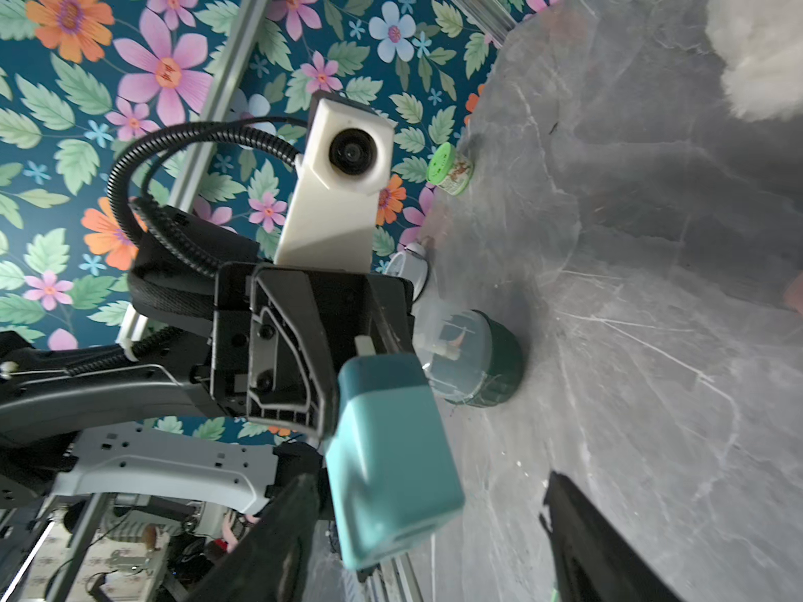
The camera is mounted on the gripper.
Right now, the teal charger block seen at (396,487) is 1.2 centimeters from the gripper tips.
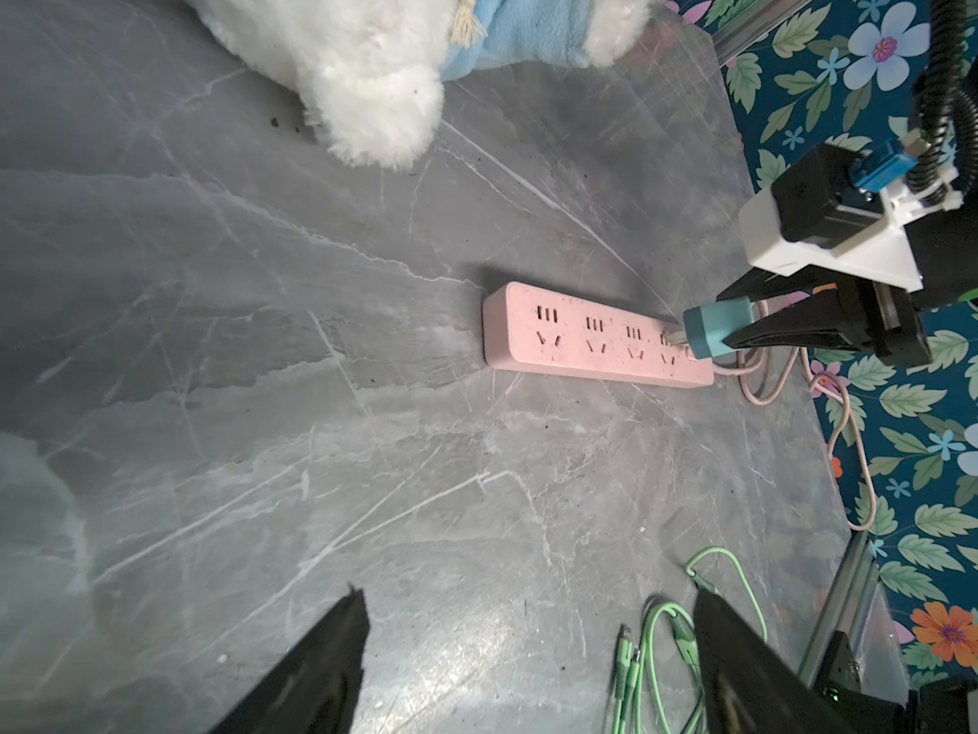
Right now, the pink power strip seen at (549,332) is 17.7 centimeters from the gripper tips.
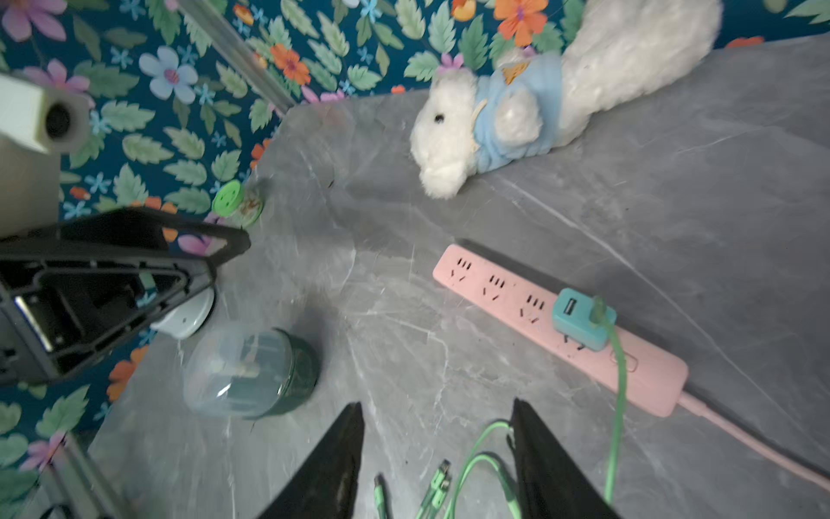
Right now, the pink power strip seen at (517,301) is 20.4 centimeters from the gripper tips.
